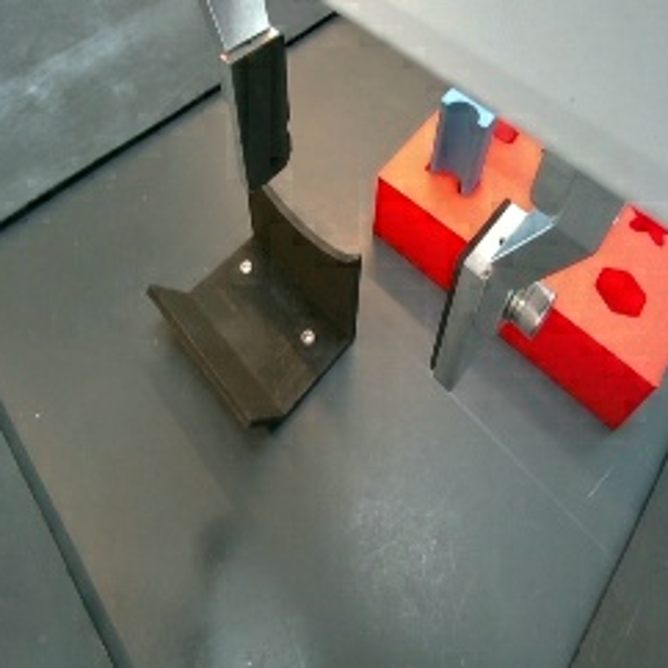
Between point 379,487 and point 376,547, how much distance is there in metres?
0.031

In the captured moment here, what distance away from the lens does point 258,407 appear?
0.292 m

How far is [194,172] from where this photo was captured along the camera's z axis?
0.430 metres

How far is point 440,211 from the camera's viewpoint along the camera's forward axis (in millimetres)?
342

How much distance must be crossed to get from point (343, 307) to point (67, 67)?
33.2 cm

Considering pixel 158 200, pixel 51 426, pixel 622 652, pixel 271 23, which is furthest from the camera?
pixel 271 23

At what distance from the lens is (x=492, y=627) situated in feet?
0.851

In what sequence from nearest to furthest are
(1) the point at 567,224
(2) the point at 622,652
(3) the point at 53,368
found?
(1) the point at 567,224 < (2) the point at 622,652 < (3) the point at 53,368

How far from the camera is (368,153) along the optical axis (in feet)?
1.468

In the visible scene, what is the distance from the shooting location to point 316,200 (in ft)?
1.365

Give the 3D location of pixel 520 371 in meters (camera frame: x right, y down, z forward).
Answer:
(0.146, 0.022, 0.338)

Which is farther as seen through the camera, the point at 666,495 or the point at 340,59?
the point at 340,59

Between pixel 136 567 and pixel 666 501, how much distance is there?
343 millimetres

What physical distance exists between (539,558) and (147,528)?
0.838ft

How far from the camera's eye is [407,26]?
74 millimetres

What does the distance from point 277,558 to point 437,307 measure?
7.73 inches

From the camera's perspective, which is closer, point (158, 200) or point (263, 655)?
point (263, 655)

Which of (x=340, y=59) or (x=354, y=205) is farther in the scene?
(x=340, y=59)

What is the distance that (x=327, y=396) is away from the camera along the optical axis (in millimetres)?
325

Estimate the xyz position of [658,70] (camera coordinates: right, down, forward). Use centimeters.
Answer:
(4.0, -2.4, 5.3)

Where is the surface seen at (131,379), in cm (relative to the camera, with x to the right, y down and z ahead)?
(-15.6, 2.6, 32.7)

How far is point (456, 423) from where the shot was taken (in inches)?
12.51

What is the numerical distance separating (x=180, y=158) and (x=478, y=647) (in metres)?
0.410
